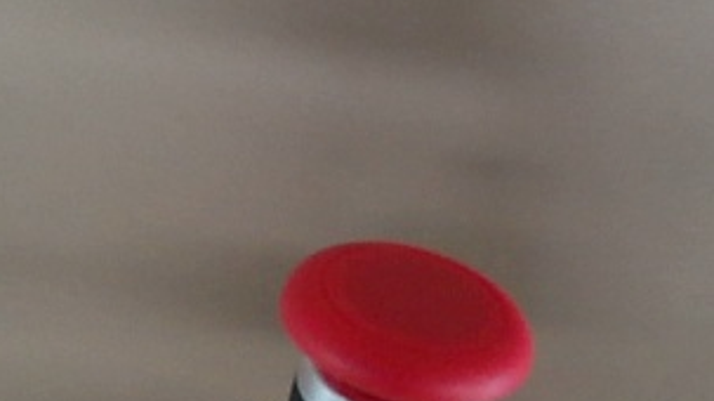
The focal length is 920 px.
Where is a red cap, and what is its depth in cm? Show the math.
Location: (406, 329)
Opposite edges: (288, 331), (529, 331)
Size in pixels = 529 - 288 = 241 px
True size ≈ 3.7 cm
Depth = focal length × true size / size in pixels = 920 × 3.7 / 241 = 14.1 cm
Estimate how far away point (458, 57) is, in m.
0.26
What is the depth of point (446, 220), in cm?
27.4
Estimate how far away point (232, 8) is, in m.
0.26
